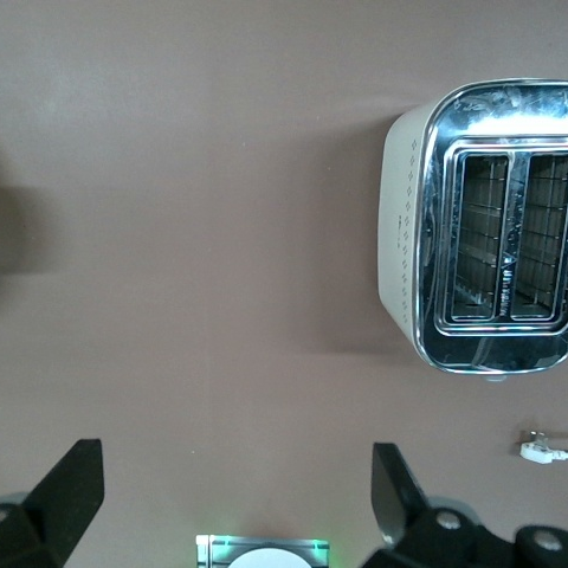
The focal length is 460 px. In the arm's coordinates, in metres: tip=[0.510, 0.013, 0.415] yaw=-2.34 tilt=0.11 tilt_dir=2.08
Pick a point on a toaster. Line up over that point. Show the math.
Toaster: at (496, 170)
Where the gripper would land: (270, 259)
Offset right in the picture ≈ 0.197 m
Offset up in the picture ≈ 0.103 m
Picture right, in the arm's axes = (cos(yaw), sin(yaw)) = (cos(-2.34), sin(-2.34)) = (-0.696, -0.718)
Picture up, in the arm's axes = (-sin(yaw), cos(yaw)) = (0.718, -0.696)
Move = offset right × picture right + offset up × picture up = 0.197 × (-0.696, -0.718) + 0.103 × (0.718, -0.696) = (-0.063, -0.213) m
New position = tip + move = (0.510, 0.013) + (-0.063, -0.213) = (0.447, -0.200) m
Length of the move = √((-0.063)² + (-0.213)²) = 0.222 m
Lined up already (within 0.02 m)? 0.222 ≥ 0.02, so no
